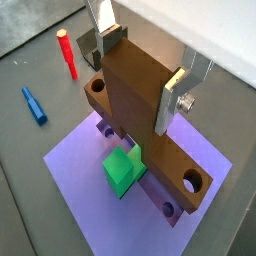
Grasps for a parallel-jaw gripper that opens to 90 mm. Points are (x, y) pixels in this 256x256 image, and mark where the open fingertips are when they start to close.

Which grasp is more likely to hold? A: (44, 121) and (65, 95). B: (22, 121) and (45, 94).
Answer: B

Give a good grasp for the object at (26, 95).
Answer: [[26, 113], [42, 99]]

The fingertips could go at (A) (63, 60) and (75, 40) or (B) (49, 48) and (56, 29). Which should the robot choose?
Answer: A

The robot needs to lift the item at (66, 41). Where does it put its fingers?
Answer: [[57, 52], [75, 45]]

